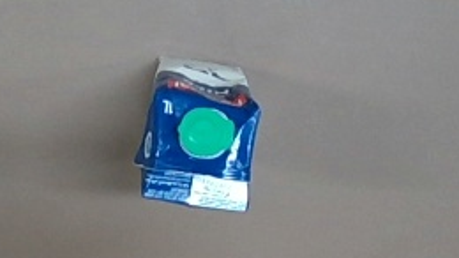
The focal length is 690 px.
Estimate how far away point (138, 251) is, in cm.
66.6
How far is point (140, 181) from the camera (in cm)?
64.9
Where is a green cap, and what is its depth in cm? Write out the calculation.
Position in the image: (207, 131)
Edge pixels: (179, 133), (235, 133)
Size in pixels = 235 − 179 = 56 px
True size ≈ 3.6 cm
Distance from the camera = focal length × true size ÷ size in pixels = 690 × 3.6 ÷ 56 = 44.4 cm
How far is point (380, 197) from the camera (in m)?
0.659
